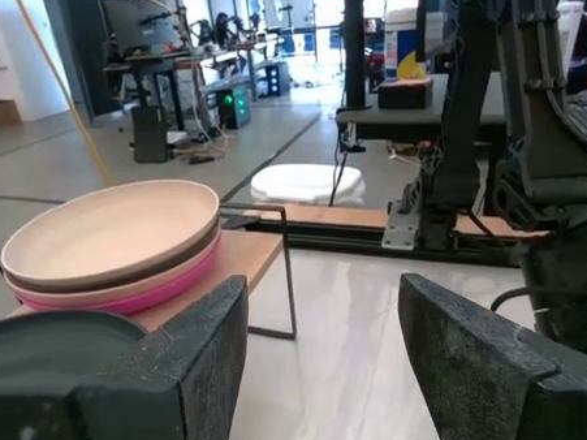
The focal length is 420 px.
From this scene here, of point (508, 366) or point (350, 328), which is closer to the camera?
point (508, 366)

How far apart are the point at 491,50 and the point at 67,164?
13.854 feet

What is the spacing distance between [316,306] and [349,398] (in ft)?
0.528

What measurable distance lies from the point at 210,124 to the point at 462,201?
3.928 metres

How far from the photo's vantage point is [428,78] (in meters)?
1.006

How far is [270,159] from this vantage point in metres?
3.596

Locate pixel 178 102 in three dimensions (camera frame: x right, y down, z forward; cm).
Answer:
(-114.4, -117.3, 419.4)

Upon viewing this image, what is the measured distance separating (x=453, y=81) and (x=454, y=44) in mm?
43

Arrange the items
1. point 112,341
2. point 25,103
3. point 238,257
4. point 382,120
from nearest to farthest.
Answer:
point 112,341 < point 238,257 < point 382,120 < point 25,103

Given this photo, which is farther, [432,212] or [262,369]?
[432,212]

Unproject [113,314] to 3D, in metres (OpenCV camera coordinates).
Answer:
(-0.132, 0.070, 0.306)

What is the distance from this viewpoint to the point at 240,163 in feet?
11.683

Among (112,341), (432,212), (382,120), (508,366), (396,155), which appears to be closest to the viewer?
(508,366)

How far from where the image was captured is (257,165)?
3.491 meters

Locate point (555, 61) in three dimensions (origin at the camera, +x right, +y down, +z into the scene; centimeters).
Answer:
(22.6, -13.7, 36.6)

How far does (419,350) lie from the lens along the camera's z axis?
9.2 centimetres

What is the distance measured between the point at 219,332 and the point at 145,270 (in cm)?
27.0

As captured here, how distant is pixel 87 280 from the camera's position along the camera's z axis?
31.3 centimetres

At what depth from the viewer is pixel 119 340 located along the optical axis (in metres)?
0.302

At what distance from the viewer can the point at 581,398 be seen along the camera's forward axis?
49 millimetres

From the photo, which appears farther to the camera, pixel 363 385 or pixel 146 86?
pixel 146 86

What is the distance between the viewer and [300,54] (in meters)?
4.733

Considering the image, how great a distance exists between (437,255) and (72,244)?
1.652 ft
